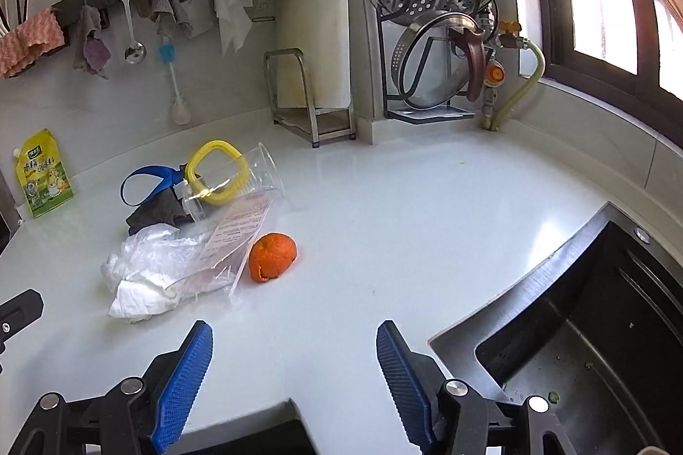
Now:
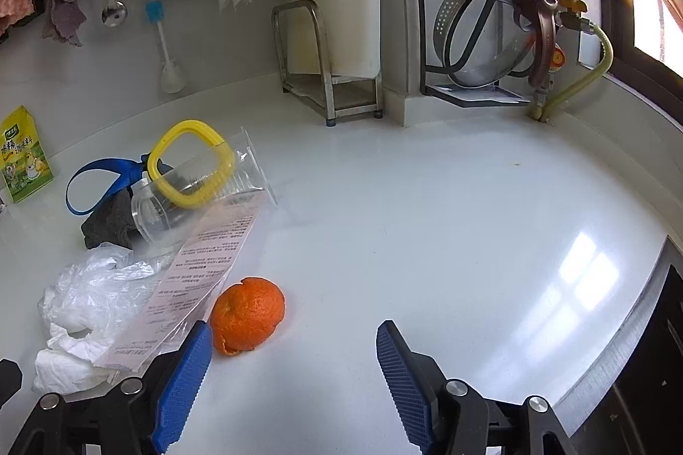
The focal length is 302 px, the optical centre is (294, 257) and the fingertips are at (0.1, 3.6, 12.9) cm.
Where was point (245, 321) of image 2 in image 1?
[274, 252]
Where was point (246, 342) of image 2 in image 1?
[275, 269]
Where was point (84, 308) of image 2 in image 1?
[149, 261]
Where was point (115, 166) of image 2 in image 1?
[159, 172]
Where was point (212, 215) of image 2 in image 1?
[236, 206]
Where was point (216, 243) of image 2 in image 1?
[244, 219]
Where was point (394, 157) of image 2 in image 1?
[365, 166]
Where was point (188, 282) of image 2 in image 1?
[228, 241]
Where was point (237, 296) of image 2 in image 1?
[267, 239]
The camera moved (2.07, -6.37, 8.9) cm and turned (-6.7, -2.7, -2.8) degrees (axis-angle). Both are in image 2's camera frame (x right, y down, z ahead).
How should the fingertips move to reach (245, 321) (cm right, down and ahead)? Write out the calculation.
In image 1: (274, 252)
Lens distortion: small
Without the rotation = (274, 252) rotated by (6.7, 2.7, 2.8) degrees = (289, 216)
Parallax in y = 216 − 321 = -105 px
Pixels from centre = 216 − 257 = -41 px
Depth = (focal length × move down − pixels from centre × move ahead) ÷ parallax = (302 × (-6.37) − (-41) × 8.9) ÷ (-105) = (-1923.74 − (-364.9)) ÷ (-105) = -1558.84 ÷ (-105) = 14.8 cm
Right of the camera = (x − centre x) × depth ÷ focal length = (245 − 294) × 14.8 ÷ 302 = -2.4 cm
Down from the camera = (y − centre y) × depth ÷ focal length = (321 − 257) × 14.8 ÷ 302 = 3.1 cm
Offset = (right, down, depth) − fingertips = (-2.4, 3.1, 14.8) − (0.1, 3.6, 12.9) = (-2.5, -0.5, 1.9) cm
Is that point where the fingertips would close? no
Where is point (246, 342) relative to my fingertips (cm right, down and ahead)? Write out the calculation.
In image 1: (275, 269)
Lens distortion: small
Without the rotation = (275, 269) rotated by (6.7, 2.7, 2.8) degrees = (290, 233)
Parallax in y = 233 − 342 = -109 px
Pixels from centre = 233 − 257 = -24 px
Depth = (focal length × move down − pixels from centre × move ahead) ÷ parallax = (302 × (-6.37) − (-24) × 8.9) ÷ (-109) = (-1923.74 − (-213.6)) ÷ (-109) = -1710.14 ÷ (-109) = 15.7 cm
Right of the camera ≈ -2.6 cm
Down from the camera ≈ 4.6 cm
Offset = (right, down, depth) − fingertips = (-2.6, 4.6, 15.7) − (0.1, 3.6, 12.9) = (-2.7, 1.0, 2.8) cm
Is that point where the fingertips would close? no
